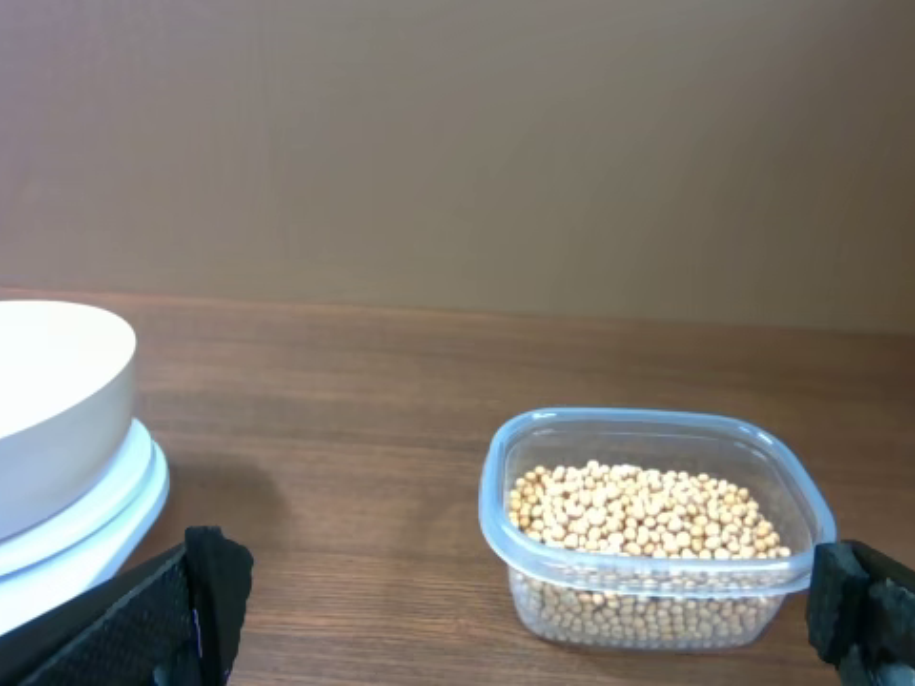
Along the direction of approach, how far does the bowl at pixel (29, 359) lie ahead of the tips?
Around 0.245 m.
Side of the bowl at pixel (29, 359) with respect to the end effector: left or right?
Left.
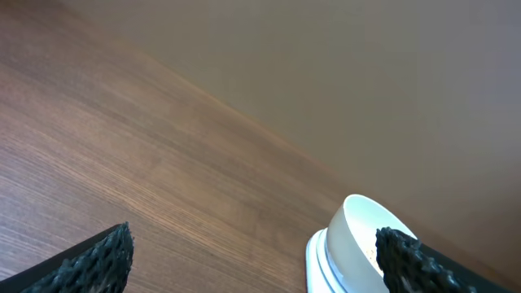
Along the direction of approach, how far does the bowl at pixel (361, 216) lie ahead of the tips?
Around 0.240 m.
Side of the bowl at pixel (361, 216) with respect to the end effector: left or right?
Right.
